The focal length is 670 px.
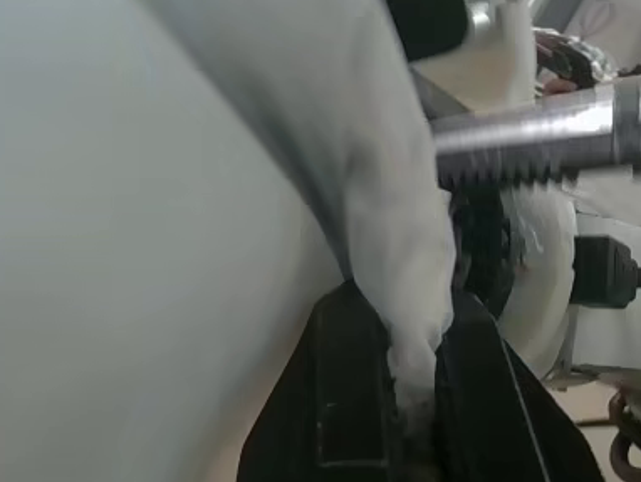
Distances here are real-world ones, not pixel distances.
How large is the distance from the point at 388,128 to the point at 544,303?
0.092 metres

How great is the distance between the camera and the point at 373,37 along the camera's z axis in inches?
3.19

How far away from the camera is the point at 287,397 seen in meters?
0.066

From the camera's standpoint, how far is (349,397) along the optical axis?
0.067m

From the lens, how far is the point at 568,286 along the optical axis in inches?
6.22

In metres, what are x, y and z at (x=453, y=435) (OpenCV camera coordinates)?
(0.013, 0.019, 0.065)

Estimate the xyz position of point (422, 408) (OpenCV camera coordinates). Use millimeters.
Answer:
(12, 19, 74)

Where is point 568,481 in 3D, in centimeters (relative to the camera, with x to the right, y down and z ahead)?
(2.3, 2.3, 6.1)

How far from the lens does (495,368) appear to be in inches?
2.70

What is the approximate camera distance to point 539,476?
2.39 inches

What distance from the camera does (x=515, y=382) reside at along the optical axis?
2.64 inches

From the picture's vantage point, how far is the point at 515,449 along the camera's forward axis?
0.206 feet

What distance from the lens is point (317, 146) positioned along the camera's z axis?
84mm
